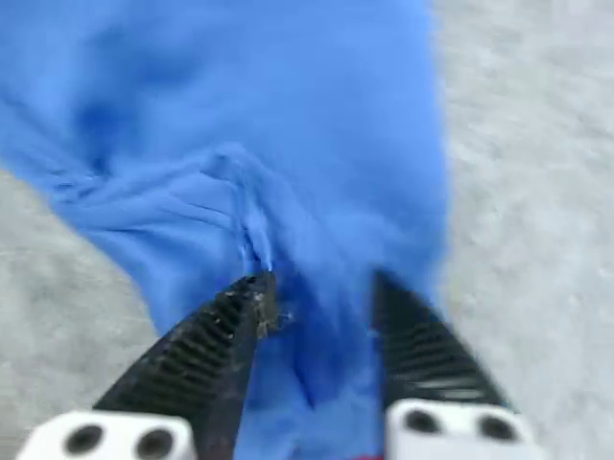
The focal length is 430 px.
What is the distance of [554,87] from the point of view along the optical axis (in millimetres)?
153

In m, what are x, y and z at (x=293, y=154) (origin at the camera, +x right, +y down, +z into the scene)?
(-0.003, -0.024, 0.150)

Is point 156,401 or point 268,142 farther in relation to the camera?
point 268,142

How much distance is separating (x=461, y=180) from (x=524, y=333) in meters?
0.090

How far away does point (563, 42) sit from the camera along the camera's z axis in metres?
0.147

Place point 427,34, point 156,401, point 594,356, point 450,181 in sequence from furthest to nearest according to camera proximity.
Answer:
point 594,356 → point 450,181 → point 427,34 → point 156,401

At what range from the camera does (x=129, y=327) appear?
0.187 metres

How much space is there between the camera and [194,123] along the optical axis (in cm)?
14.3

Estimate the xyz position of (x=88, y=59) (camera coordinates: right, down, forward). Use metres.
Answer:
(-0.065, -0.050, 0.134)

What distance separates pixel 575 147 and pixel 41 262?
0.208m

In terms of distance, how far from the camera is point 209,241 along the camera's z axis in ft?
0.507

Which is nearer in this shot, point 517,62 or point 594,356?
point 517,62

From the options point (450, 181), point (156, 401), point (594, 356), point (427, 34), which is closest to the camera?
point (156, 401)

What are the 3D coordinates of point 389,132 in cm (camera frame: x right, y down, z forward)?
(2.9, -3.1, 14.6)

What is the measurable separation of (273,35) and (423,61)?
0.049 m

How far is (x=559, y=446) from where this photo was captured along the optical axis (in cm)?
25.0

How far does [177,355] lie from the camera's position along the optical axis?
3.76 inches

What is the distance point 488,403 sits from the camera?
0.268 ft

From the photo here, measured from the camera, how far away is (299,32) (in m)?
0.136

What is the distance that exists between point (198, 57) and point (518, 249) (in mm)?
146

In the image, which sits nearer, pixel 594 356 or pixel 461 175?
pixel 461 175

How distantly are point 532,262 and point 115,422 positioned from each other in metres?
0.172

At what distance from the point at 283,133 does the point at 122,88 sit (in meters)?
0.052
